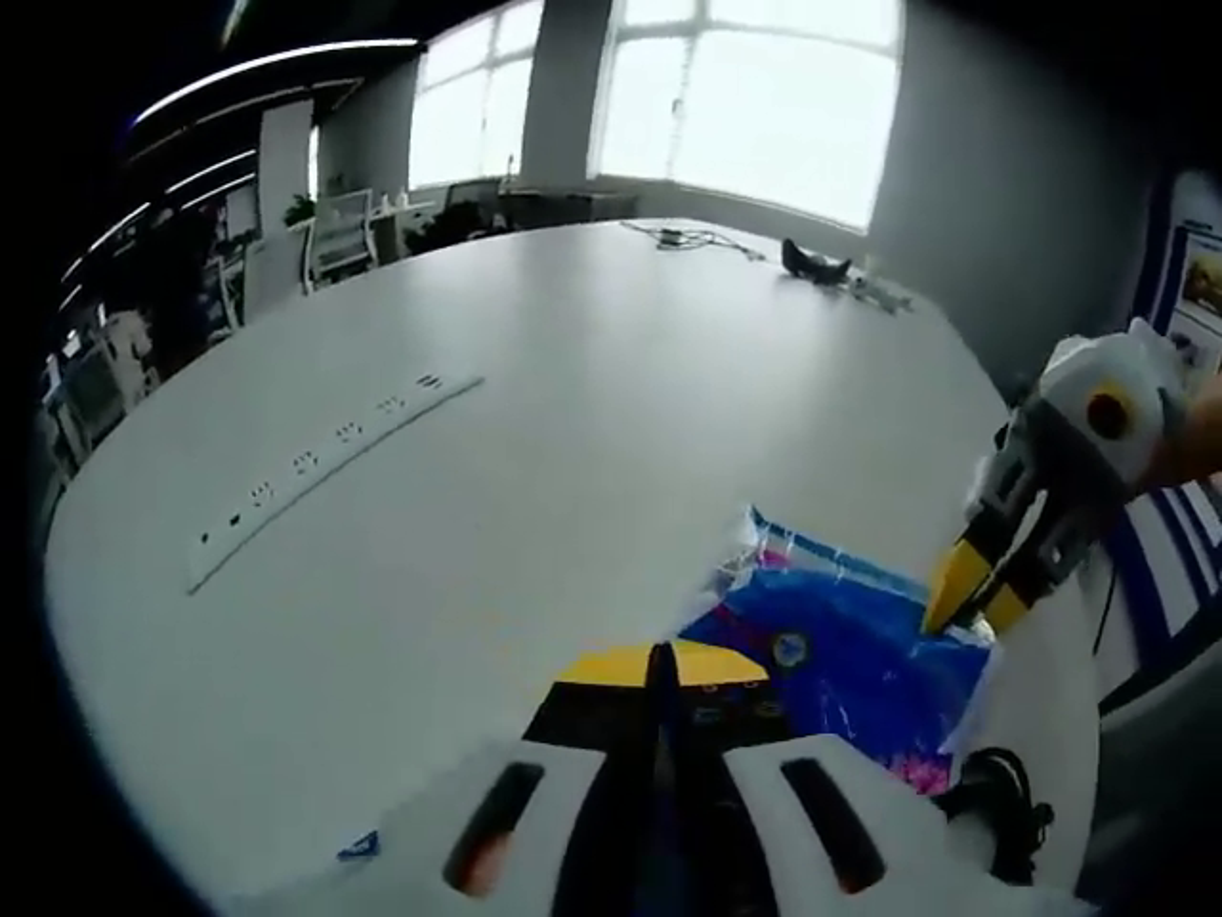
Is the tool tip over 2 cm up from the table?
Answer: Yes.
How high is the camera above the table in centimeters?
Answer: The camera is at 16.4 cm.
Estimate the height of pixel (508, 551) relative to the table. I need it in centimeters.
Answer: Its height is 0.0 cm.
